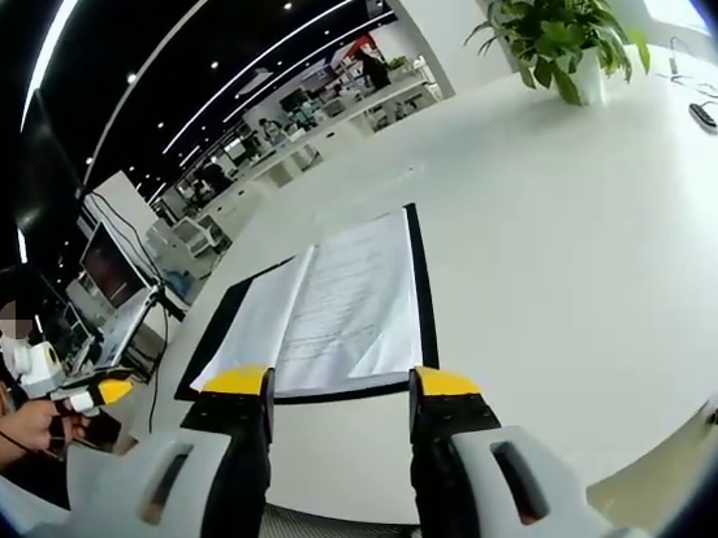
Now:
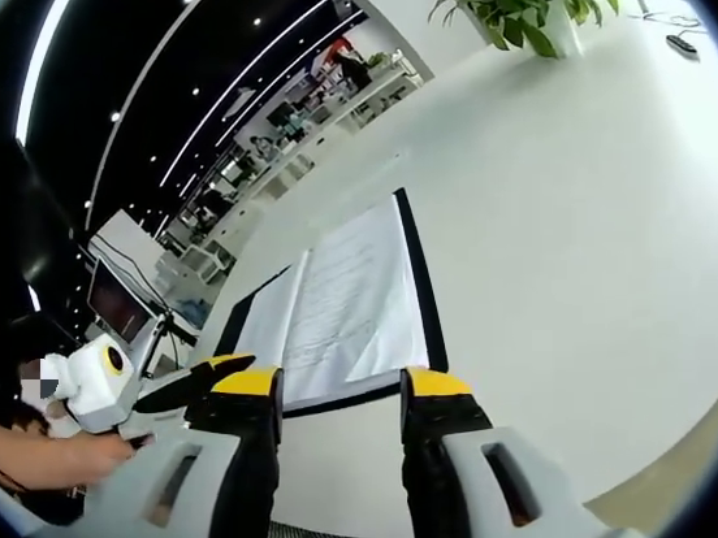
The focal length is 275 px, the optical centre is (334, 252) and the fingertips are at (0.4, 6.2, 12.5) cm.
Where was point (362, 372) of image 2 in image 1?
[363, 370]
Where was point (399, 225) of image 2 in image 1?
[408, 239]
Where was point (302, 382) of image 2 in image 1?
[301, 373]
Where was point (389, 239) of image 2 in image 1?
[397, 251]
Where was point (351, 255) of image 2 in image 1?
[359, 259]
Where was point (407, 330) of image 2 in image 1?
[409, 338]
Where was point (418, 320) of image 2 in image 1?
[418, 330]
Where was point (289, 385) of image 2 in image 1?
[287, 374]
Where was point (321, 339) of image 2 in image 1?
[324, 335]
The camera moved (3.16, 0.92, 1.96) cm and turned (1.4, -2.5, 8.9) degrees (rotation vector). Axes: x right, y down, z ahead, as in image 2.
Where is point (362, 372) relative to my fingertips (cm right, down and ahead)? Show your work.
In image 1: (363, 370)
Lens distortion: too large to triangulate
Depth by eye ≈ 21.7 cm
Right of the camera ≈ 2.3 cm
Down from the camera ≈ 10.2 cm
Offset = (right, down, depth) − fingertips = (2.3, 10.2, 21.7) − (0.4, 6.2, 12.5) = (1.9, 4.0, 9.2) cm
Is that point where the fingertips would close? no
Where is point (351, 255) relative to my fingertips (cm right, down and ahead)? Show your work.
In image 1: (359, 259)
Lens distortion: small
With the camera's turn undone = (359, 259) rotated by (-1.4, 2.5, -8.9) degrees = (372, 261)
Shift in x = 372 − 351 = 21 px
Pixels from centre = 372 − 334 = 38 px
Depth = (focal length × move right − pixels from centre × move ahead) / shift = (275 × 3.16 − 38 × 1.96) / 21 = (869 − 74.48) / 21 = 794.52 / 21 = 37.8 cm
Right of the camera = (x − centre x) × depth / focal length = (351 − 334) × 37.8 / 275 = 2.3 cm
Down from the camera = (y − centre y) × depth / focal length = (255 − 252) × 37.8 / 275 = 0.4 cm
Offset = (right, down, depth) − fingertips = (2.3, 0.4, 37.8) − (0.4, 6.2, 12.5) = (1.9, -5.8, 25.3) cm
Is that point where the fingertips would close? no
